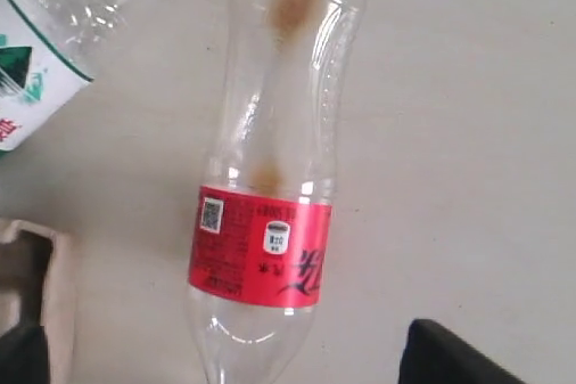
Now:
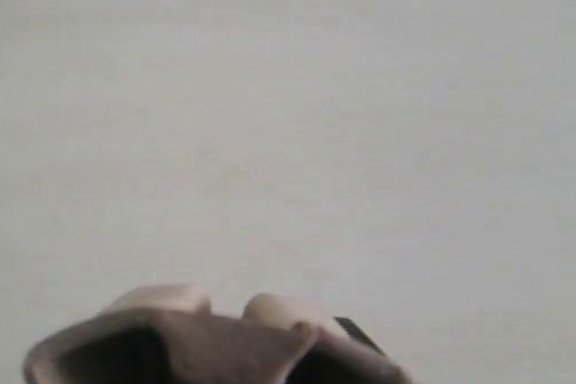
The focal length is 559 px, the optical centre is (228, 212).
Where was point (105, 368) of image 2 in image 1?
on the gripper
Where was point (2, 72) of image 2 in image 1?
[239, 46]
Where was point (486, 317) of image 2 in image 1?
out of view
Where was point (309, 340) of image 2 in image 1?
moved
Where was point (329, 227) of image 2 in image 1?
[558, 289]
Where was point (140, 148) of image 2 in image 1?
[361, 154]
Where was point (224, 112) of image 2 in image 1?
[468, 132]
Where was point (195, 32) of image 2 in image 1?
[458, 35]
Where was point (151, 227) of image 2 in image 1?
[353, 241]
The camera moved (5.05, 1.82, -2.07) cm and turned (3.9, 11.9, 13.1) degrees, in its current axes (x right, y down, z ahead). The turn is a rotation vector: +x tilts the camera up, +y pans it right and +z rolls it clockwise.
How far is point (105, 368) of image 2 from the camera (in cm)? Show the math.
Same point in image 1: it moves with the camera, so can't triangulate
Estimated depth ≈ 9.5 cm
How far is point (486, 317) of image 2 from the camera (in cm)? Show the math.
Same point in image 1: out of view, so can't triangulate
Estimated depth ≈ 34.5 cm
